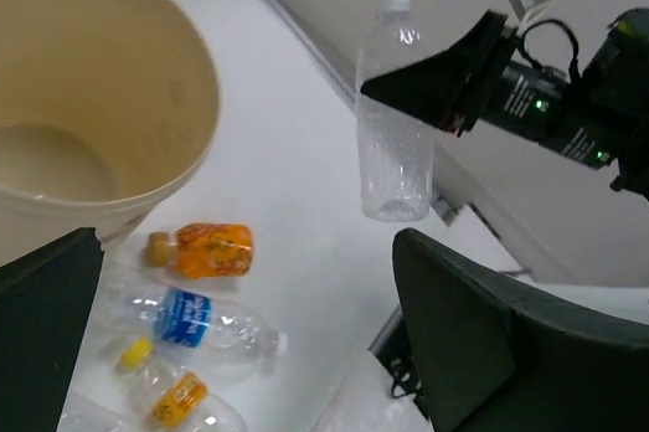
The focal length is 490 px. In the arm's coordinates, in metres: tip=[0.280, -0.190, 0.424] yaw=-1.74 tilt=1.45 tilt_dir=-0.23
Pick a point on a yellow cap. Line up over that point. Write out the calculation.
Yellow cap: pixel (132, 358)
Spot straight below the gripper: (59, 401)
Offset right in the image ≈ 0.057 m
Offset up in the image ≈ 0.040 m
Image right, in the arm's axes = (cos(yaw), sin(yaw)) = (cos(-1.74), sin(-1.74)) = (-0.168, -0.986)
Image up, in the arm's axes = (-sin(yaw), cos(yaw)) = (0.986, -0.168)
Move = offset right × image right + offset up × image up = 0.057 × (-0.168, -0.986) + 0.040 × (0.986, -0.168) = (0.030, -0.063) m
New position = tip + move = (0.280, -0.190) + (0.030, -0.063) = (0.310, -0.253) m
Distance to move = √(0.030² + (-0.063)²) = 0.070 m
Lined up before the move (within 0.02 m)? 0.070 ≥ 0.02, so no
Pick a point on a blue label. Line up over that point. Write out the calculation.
Blue label: pixel (184, 313)
Spot straight below the gripper: (59, 401)
Offset right in the image ≈ 0.097 m
Offset up in the image ≈ 0.084 m
Image right, in the arm's axes = (cos(yaw), sin(yaw)) = (cos(-1.74), sin(-1.74)) = (-0.168, -0.986)
Image up, in the arm's axes = (-sin(yaw), cos(yaw)) = (0.986, -0.168)
Move = offset right × image right + offset up × image up = 0.097 × (-0.168, -0.986) + 0.084 × (0.986, -0.168) = (0.067, -0.110) m
New position = tip + move = (0.280, -0.190) + (0.067, -0.110) = (0.347, -0.300) m
Distance to move = √(0.067² + (-0.110)²) = 0.129 m
Lined up before the move (within 0.02 m)? 0.129 ≥ 0.02, so no
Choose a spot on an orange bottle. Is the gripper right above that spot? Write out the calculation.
Orange bottle: pixel (204, 248)
Spot straight below the gripper: (59, 401)
Offset right in the image ≈ 0.116 m
Offset up in the image ≈ 0.161 m
Image right, in the arm's axes = (cos(yaw), sin(yaw)) = (cos(-1.74), sin(-1.74)) = (-0.168, -0.986)
Image up, in the arm's axes = (-sin(yaw), cos(yaw)) = (0.986, -0.168)
Move = offset right × image right + offset up × image up = 0.116 × (-0.168, -0.986) + 0.161 × (0.986, -0.168) = (0.139, -0.141) m
New position = tip + move = (0.280, -0.190) + (0.139, -0.141) = (0.419, -0.331) m
Distance to move = √(0.139² + (-0.141)²) = 0.198 m
Lined up (within 0.02 m)? 0.198 ≥ 0.02, so no
